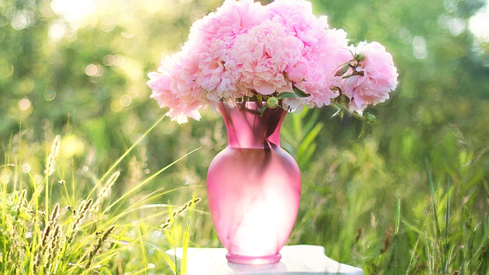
1. real length of the pink peony bouquet at <271, 62>?
14 inches
2. What's the overall length of the vase base at <253, 259>?
3 inches
3. Tell me how wide the pink glass vase at <254, 186> is.
6 inches
4. In three-dimensional space, how far apart are the vase base at <253, 259> and the pink peony bouquet at <271, 62>?
12 inches
5. Next: overall length of the pink glass vase at <254, 186>.
10 inches
6. What is the depth value of the pink peony bouquet at <271, 62>?
33 inches
